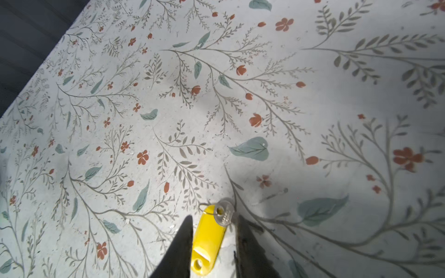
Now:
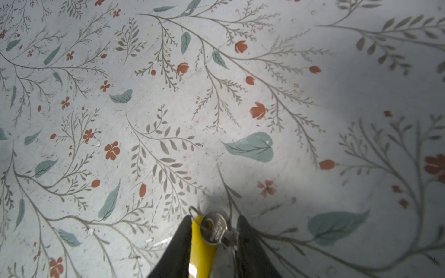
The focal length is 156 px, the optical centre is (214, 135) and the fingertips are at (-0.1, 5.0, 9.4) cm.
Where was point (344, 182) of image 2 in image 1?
[326, 174]
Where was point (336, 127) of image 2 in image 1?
[319, 130]
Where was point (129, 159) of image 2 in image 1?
[156, 163]
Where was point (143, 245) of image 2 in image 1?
[168, 230]
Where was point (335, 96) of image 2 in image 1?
[318, 104]
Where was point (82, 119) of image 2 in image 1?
[120, 134]
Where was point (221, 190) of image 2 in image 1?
[228, 184]
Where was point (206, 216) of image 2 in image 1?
[217, 204]
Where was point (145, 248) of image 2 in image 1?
[169, 233]
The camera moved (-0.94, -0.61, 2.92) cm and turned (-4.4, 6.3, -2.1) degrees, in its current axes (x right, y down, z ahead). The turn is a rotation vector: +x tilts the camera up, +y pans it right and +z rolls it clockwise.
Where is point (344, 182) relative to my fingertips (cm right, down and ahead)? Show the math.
In image 1: (326, 174)
Lens distortion: small
Without the rotation = (326, 174) rotated by (4.4, -6.3, 2.1) degrees = (299, 163)
Shift in x = 299 - 344 = -45 px
Pixels from centre = 299 - 214 = 85 px
Depth = (focal length * move right - pixels from centre * move ahead) / shift = (156 * (-0.94) - 85 * 2.92) / (-45) = (-146.64 - 248.2) / (-45) = -394.84 / (-45) = 8.8 cm
Right of the camera = (x - centre x) * depth / focal length = (344 - 214) * 8.8 / 156 = 7.3 cm
Down from the camera = (y - centre y) * depth / focal length = (182 - 135) * 8.8 / 156 = 2.7 cm
Offset = (right, down, depth) - fingertips = (7.3, 2.7, 8.8) - (-0.1, 5.0, 9.4) = (7.4, -2.3, -0.6) cm
Is that point where the fingertips would close? no
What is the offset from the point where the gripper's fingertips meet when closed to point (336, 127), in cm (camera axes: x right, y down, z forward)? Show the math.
In image 1: (319, 130)
Lens distortion: small
Without the rotation = (319, 130) rotated by (4.4, -6.3, 2.1) degrees = (296, 122)
Shift in x = 296 - 336 = -40 px
Pixels from centre = 296 - 214 = 82 px
Depth = (focal length * move right - pixels from centre * move ahead) / shift = (156 * (-0.94) - 82 * 2.92) / (-40) = (-146.64 - 239.44) / (-40) = -386.08 / (-40) = 9.7 cm
Right of the camera = (x - centre x) * depth / focal length = (336 - 214) * 9.7 / 156 = 7.6 cm
Down from the camera = (y - centre y) * depth / focal length = (127 - 135) * 9.7 / 156 = -0.5 cm
Offset = (right, down, depth) - fingertips = (7.6, -0.5, 9.7) - (-0.1, 5.0, 9.4) = (7.7, -5.5, 0.3) cm
Is that point where the fingertips would close? no
